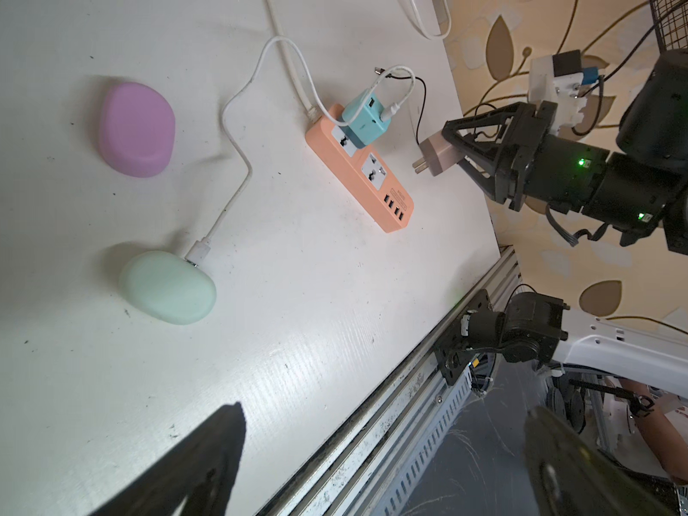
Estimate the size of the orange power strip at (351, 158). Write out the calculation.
Actual size ≈ 15.8 cm
Edge pixels: (318, 120), (407, 222)
Size in the image = √((407 − 318)² + (222 − 120)²) = 135 px
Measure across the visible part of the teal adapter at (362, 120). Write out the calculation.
Actual size ≈ 5.0 cm
Edge pixels: (345, 134), (382, 105)
Size in the image = √((382 − 345)² + (134 − 105)²) = 47 px
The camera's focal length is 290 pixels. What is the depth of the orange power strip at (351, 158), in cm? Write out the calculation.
Distance = focal length × actual size / size in the image = 290 × 15.8 / 135 = 33.9 cm
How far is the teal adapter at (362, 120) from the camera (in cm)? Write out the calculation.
Distance = focal length × actual size / size in the image = 290 × 5.0 / 47 = 30.9 cm
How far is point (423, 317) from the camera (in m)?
0.430
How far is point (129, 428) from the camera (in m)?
0.193
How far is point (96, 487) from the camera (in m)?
0.179
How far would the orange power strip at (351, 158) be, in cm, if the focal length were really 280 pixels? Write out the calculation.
Distance = focal length × actual size / size in the image = 280 × 15.8 / 135 = 32.8 cm
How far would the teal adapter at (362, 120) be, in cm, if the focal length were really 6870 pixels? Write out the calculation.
Distance = focal length × actual size / size in the image = 6870 × 5.0 / 47 = 730.9 cm
